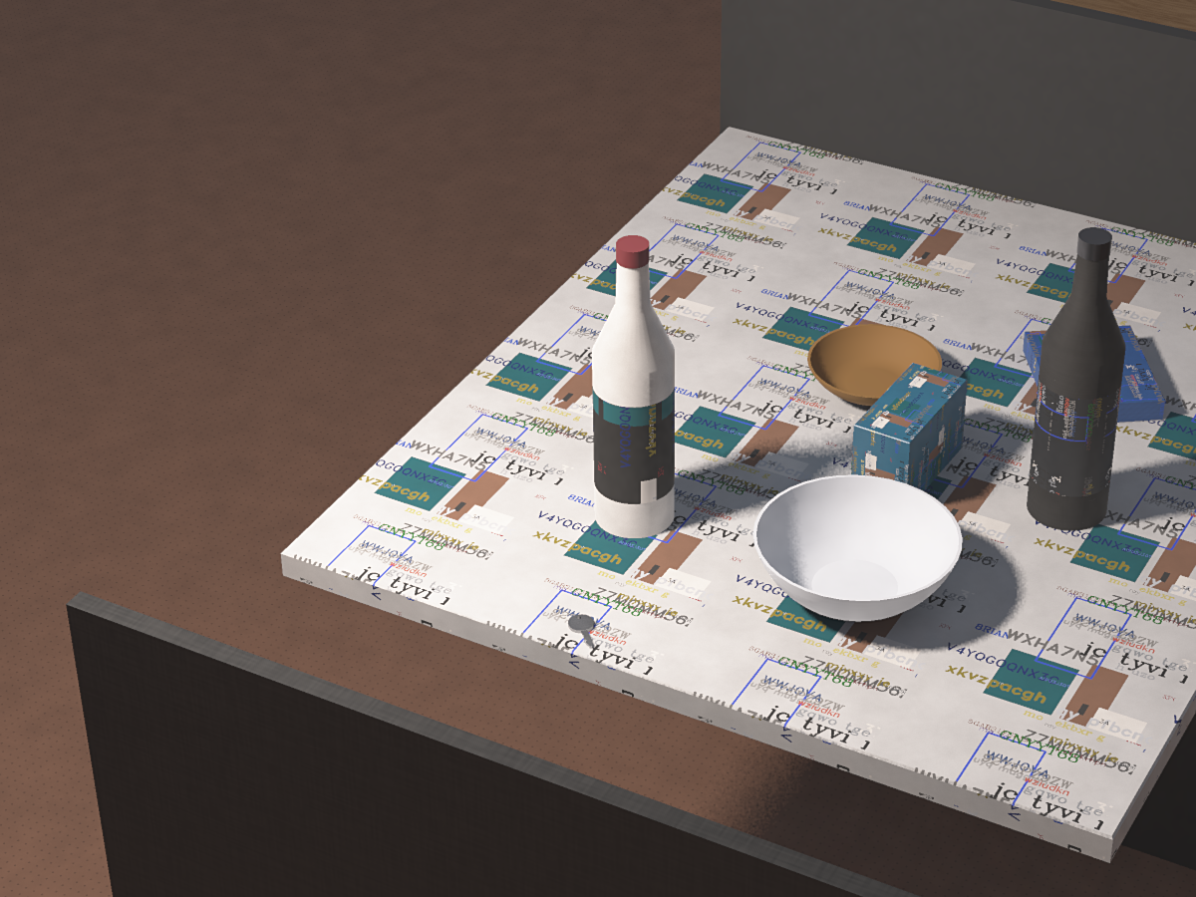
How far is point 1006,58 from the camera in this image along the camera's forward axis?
301.8 centimetres

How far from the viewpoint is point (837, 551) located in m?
2.567

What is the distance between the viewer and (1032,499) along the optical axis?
261.0 cm

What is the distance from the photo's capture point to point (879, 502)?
2571mm

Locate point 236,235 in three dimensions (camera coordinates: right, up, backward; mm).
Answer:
(-632, 372, -4813)

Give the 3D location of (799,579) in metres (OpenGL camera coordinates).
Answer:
(0.186, -0.121, -2.533)

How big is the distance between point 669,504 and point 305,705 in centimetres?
50.6

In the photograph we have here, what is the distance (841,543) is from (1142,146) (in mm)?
695

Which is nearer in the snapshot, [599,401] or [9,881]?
[599,401]

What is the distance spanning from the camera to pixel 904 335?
9.277 ft

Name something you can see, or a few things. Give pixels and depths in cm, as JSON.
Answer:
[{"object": "key", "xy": [582, 627], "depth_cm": 248.6}]

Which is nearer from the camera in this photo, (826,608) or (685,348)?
(826,608)

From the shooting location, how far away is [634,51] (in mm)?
5364

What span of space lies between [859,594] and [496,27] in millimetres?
3124

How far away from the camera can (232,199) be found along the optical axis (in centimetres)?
491.5

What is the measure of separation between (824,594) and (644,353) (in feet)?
0.898

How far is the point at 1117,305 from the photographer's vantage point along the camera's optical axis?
2.920 m

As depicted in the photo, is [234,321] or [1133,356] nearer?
[1133,356]
